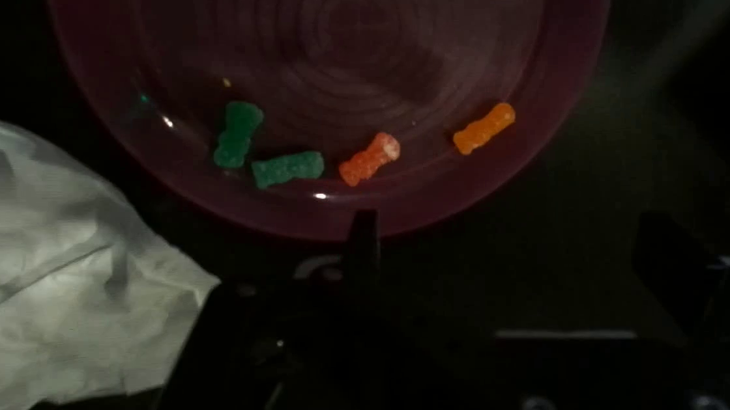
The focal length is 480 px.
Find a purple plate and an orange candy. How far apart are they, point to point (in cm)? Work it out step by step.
Purple plate: pixel (569, 92), depth: about 20.9 cm
Orange candy: pixel (483, 127), depth: about 21.1 cm
Gap in the image plane: about 4.0 cm
Depth gap = 21.1 - 20.9 = 0.2 cm
Straight-line distance = sqrt(gap in the image plane^2 + depth gap^2) = sqrt(4.0^2 + 0.2^2) = 4.0 cm
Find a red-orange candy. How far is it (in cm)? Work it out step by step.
Position in the image: (369, 159)
Edge pixels: (344, 181), (395, 139)
Apparent size = sqrt((395 - 344)^2 + (181 - 139)^2) = 66 px
Actual size: about 3.0 cm
Depth = focal length * actual size / apparent size = 480 * 3.0 / 66 = 21.8 cm
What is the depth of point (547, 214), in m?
0.270
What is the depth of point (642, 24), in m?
0.212
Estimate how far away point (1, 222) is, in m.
0.188
